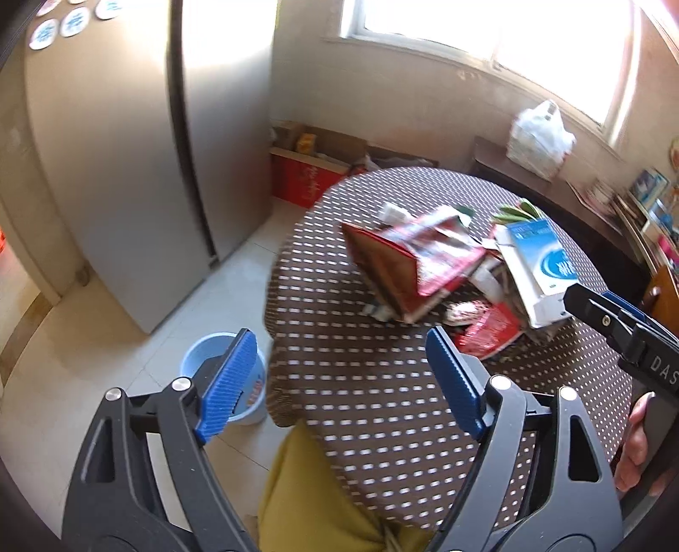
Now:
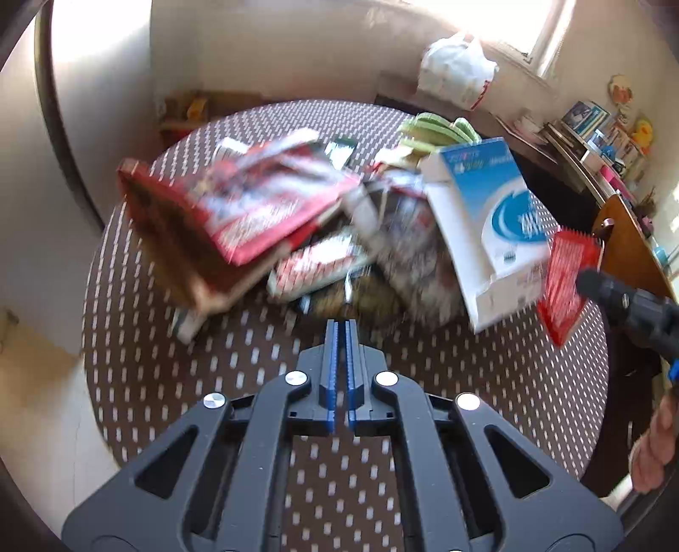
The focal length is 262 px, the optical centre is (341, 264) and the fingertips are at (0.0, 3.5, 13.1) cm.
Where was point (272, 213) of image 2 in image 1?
[437, 267]
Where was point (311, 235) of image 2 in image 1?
[457, 284]
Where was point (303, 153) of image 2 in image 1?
[449, 226]
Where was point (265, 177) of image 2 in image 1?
[428, 241]
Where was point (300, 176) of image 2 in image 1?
[448, 242]
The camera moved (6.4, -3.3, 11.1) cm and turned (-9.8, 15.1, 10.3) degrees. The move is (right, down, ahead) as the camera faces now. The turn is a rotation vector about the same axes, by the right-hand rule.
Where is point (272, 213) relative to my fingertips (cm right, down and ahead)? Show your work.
In image 1: (437, 267)
Lens distortion: too large to triangulate
Depth ≈ 17.0 cm
Right of the camera ≈ -4.6 cm
Down from the camera ≈ -3.4 cm
From the fingertips = (right, down, depth) − fingertips = (-4.6, -3.4, 17.0) − (0.0, 3.5, 13.1) = (-4.6, -6.9, 3.9) cm
Between the fingers? no
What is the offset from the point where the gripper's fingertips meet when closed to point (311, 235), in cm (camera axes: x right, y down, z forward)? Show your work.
In image 1: (457, 284)
Lens distortion: too large to triangulate
Depth ≈ 18.2 cm
Right of the camera = (x − centre x) × depth / focal length = (311 − 341) × 18.2 / 262 = -2.1 cm
Down from the camera = (y − centre y) × depth / focal length = (235 − 264) × 18.2 / 262 = -2.0 cm
From the fingertips = (right, down, depth) − fingertips = (-2.1, -2.0, 18.2) − (0.0, 3.5, 13.1) = (-2.1, -5.5, 5.1) cm
Between the fingers? no
